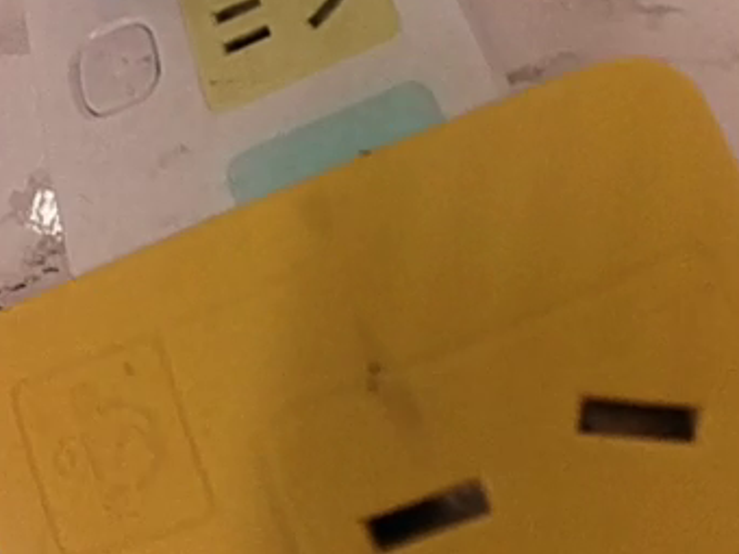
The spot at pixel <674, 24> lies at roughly 13 centimetres from the camera.
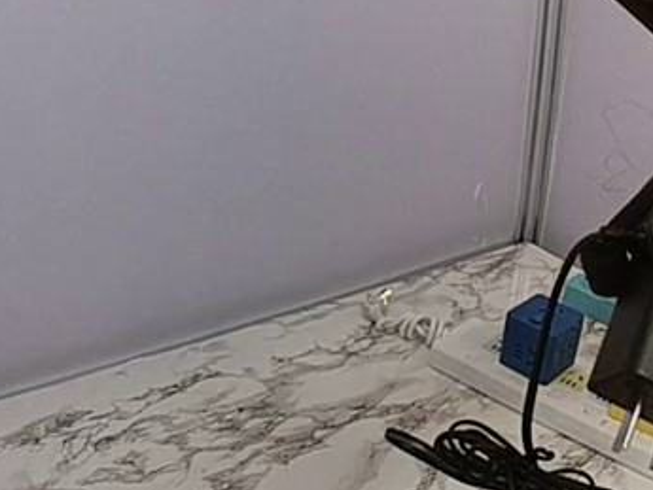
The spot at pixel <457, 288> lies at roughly 82 centimetres from the camera.
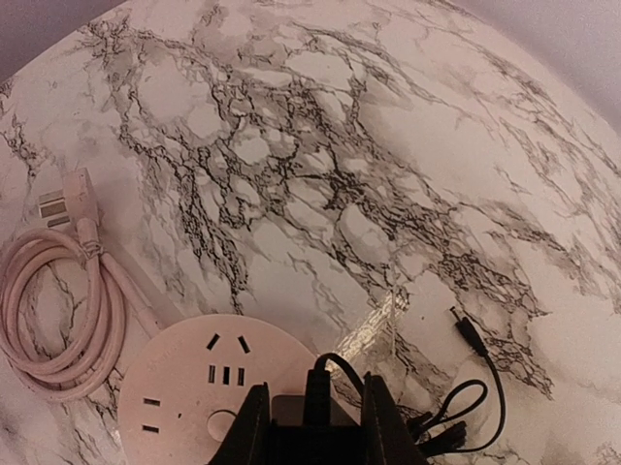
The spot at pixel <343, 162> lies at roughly 19 centimetres from the camera.
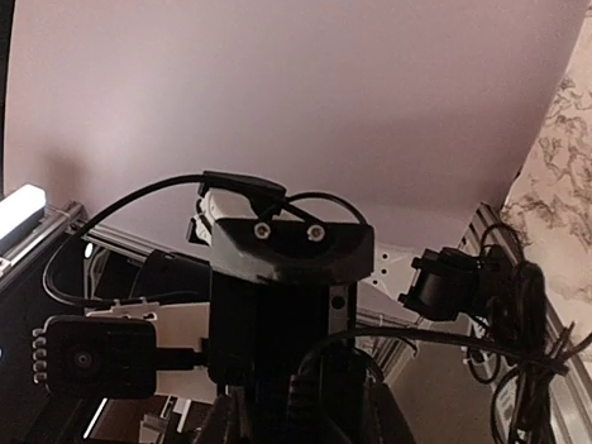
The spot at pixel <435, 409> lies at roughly 63 centimetres from the camera.
